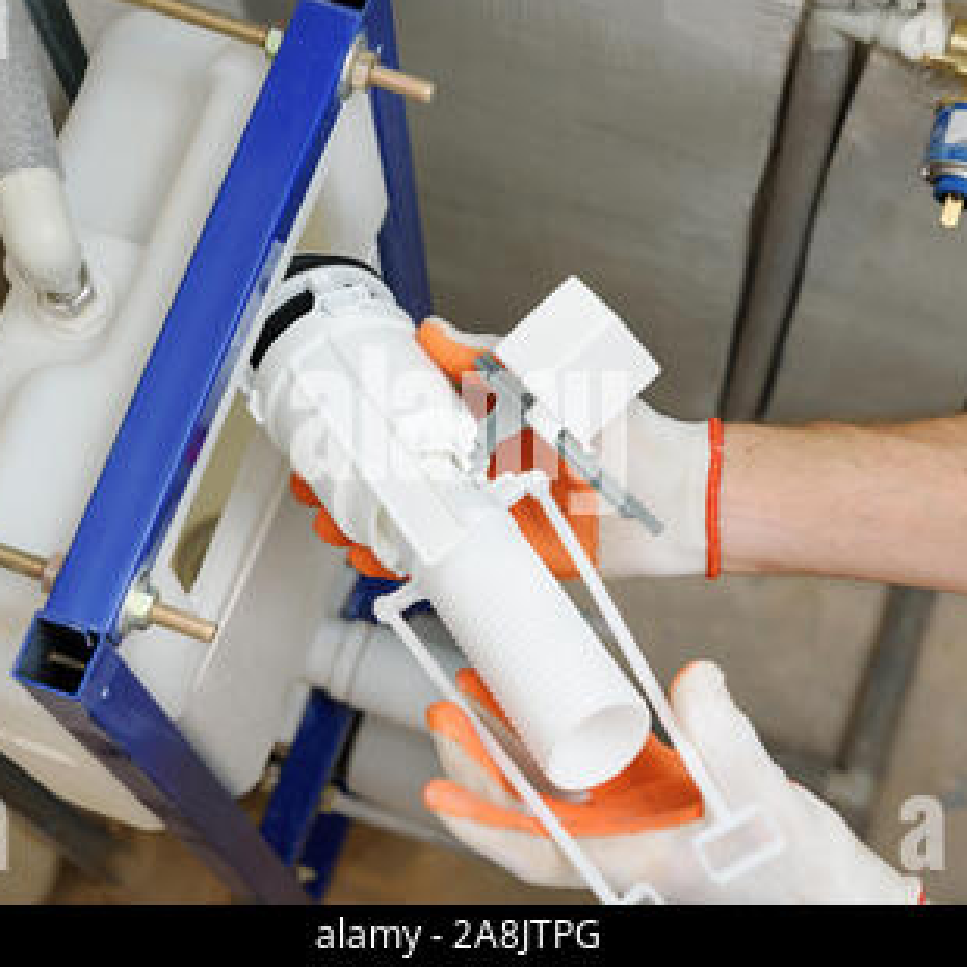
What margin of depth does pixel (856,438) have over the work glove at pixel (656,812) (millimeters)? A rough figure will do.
178 millimetres

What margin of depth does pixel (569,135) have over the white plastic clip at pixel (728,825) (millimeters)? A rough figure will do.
347 millimetres

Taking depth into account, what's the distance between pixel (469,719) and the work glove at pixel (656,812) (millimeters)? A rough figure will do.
89 millimetres

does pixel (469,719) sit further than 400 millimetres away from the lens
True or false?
true

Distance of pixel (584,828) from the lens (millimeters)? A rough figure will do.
886 millimetres

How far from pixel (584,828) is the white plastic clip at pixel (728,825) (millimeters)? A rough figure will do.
64 millimetres

